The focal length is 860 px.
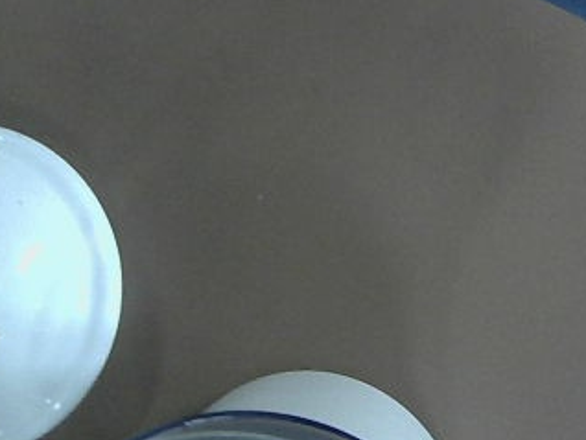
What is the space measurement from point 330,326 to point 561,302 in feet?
0.250

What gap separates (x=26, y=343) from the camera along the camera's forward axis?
28.3 centimetres

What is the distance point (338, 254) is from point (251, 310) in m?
0.034

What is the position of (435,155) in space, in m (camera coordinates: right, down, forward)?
(0.048, -0.021, 0.282)

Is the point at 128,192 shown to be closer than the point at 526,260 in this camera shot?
No

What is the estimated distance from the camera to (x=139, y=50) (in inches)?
11.80

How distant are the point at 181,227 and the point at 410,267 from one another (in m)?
0.079

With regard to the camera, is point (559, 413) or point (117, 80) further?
point (117, 80)

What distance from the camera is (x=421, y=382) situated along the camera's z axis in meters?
0.283

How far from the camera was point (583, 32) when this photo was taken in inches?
10.80

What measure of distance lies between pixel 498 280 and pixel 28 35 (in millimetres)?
183

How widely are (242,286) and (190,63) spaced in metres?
0.078

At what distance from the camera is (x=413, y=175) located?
0.284 metres

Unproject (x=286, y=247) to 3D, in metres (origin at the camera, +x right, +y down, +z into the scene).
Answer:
(-0.002, 0.009, 0.291)

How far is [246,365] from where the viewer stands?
29.3 centimetres

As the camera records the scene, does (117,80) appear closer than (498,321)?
No

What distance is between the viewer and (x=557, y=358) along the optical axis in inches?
10.86

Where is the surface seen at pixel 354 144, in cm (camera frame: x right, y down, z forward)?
(2.1, -2.5, 28.7)

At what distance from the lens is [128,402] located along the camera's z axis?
0.984ft

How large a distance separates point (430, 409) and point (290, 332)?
0.173 feet

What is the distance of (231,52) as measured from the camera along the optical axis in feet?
0.965
